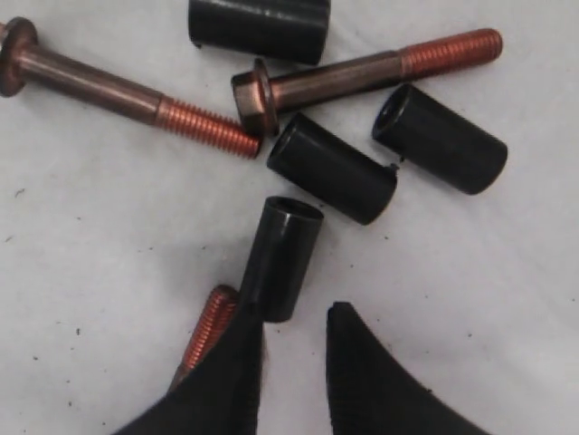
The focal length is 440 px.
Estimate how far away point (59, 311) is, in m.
0.142
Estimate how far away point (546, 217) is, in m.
0.144
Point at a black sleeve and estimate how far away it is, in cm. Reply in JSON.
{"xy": [281, 258], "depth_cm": 12.0}
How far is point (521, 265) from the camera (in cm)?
14.8
